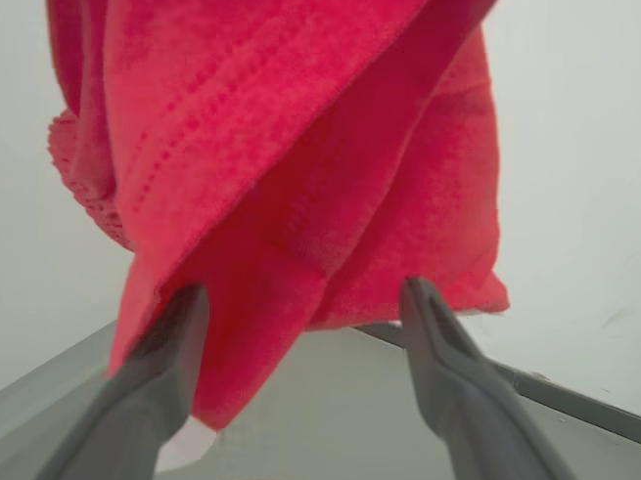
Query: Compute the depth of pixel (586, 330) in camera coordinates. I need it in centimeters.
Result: 69.6 centimeters
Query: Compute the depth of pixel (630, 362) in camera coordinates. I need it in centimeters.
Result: 67.0 centimeters
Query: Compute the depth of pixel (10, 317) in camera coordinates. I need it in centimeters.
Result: 71.5 centimeters
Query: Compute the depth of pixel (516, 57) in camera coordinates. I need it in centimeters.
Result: 65.5 centimeters
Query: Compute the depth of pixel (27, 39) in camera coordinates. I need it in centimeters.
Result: 65.8 centimeters
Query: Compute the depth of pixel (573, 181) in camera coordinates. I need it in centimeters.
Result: 65.3 centimeters
